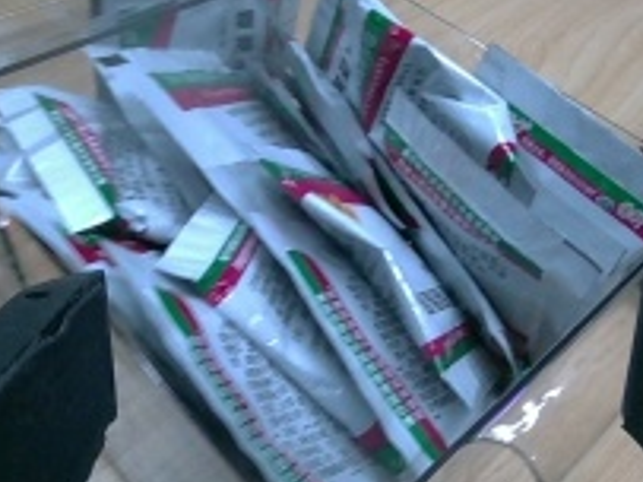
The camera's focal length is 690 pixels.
Q1. What depth would a depth sensor at the camera report for the surface at [223, 36]?
A1. ~9.4 in

Q2. How distant is the surface at [159, 55] from the surface at [185, 14]?
A2. ~1.7 in

Q3. Distance of the surface at [492, 137] relative to the surface at [223, 36]?
A3. ~4.4 in

Q4. Who's closer to the camera, the surface at [391, 340] or the surface at [159, 55]?
A4. the surface at [391, 340]

Q5. Does the surface at [248, 407] appear deeper in the image than the surface at [641, 169]?
A5. no

Q6. How far apart, point to point, are the surface at [391, 340] and the surface at [641, 169]?
A6. ~3.1 in

